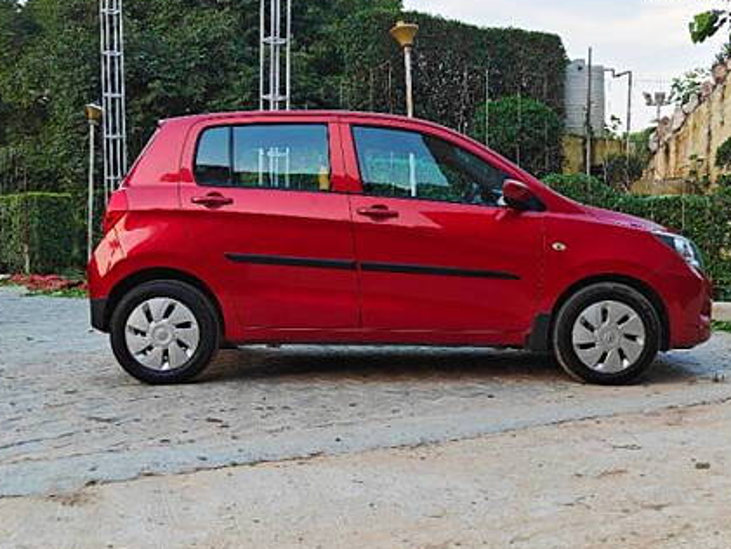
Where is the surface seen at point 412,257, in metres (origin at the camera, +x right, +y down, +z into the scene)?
(0.28, -0.10, 5.71)

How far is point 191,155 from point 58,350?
261 cm

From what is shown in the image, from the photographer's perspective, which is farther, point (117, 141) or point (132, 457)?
point (117, 141)

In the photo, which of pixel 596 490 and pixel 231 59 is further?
pixel 231 59

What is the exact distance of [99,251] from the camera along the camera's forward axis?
579 centimetres

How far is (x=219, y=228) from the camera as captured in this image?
5680 millimetres

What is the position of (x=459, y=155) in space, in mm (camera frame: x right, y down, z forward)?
(581, -737, 5869)

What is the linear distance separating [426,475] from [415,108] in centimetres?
1449

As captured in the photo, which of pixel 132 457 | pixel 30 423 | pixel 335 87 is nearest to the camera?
pixel 132 457

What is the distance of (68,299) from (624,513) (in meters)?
10.6

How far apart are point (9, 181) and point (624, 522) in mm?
22683

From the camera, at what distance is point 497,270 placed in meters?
5.72

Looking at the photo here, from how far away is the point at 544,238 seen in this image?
18.8ft

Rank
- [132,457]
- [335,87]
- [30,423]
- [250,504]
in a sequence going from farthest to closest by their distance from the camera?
1. [335,87]
2. [30,423]
3. [132,457]
4. [250,504]

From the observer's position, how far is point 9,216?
711 inches

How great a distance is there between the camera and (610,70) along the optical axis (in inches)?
706

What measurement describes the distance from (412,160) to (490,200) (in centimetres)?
54

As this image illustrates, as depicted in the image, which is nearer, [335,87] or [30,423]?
[30,423]

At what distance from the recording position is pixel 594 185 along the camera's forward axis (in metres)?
10.6

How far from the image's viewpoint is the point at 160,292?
568cm

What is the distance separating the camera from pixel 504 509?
3.32 meters

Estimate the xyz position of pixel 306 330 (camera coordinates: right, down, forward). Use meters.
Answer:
(-0.35, 0.34, 5.75)

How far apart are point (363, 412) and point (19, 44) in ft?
84.2
